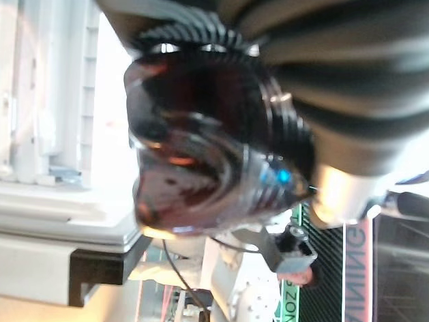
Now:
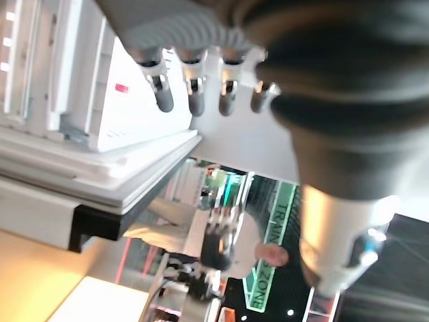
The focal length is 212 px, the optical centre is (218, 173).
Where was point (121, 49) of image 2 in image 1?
[104, 80]
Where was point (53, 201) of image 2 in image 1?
[46, 250]
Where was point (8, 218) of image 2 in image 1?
out of view
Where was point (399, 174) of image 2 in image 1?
on the gripper
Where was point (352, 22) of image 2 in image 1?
on the gripper
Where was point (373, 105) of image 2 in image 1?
on the gripper
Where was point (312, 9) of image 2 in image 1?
on the gripper
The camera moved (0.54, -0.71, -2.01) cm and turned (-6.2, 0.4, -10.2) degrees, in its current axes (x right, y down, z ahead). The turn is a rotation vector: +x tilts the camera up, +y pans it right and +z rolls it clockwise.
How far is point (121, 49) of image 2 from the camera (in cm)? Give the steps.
In image 1: (104, 80)
Lens distortion: small
Without the rotation = (104, 80) rotated by (6.2, -0.4, 10.2) degrees = (117, 30)
Parallax in y = 30 - 49 = -19 px
Pixels from centre = 30 - 173 = -143 px
Depth = (focal length × move down - pixels from centre × move ahead) / parallax = (212 × (-0.71) - (-143) × (-2.01)) / (-19) = (-150.52 - 287.43) / (-19) = -437.95 / (-19) = 23.1 cm
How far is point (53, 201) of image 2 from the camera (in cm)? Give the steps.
In image 1: (46, 250)
Lens distortion: small
Without the rotation = (46, 250) rotated by (6.2, -0.4, 10.2) degrees = (39, 195)
Parallax in x = 39 - 53 = -14 px
Pixels from centre = 39 - 218 = -179 px
Depth = (focal length × move right - pixels from centre × move ahead) / parallax = (212 × 0.54 - (-179) × (-2.01)) / (-14) = (114.48 - 359.79) / (-14) = -245.31 / (-14) = 17.5 cm
